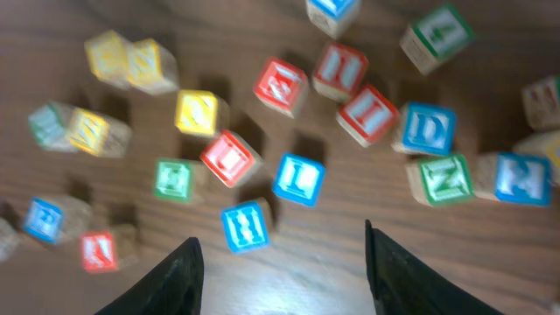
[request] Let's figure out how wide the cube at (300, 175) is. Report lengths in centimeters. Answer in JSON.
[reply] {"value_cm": 3.2}
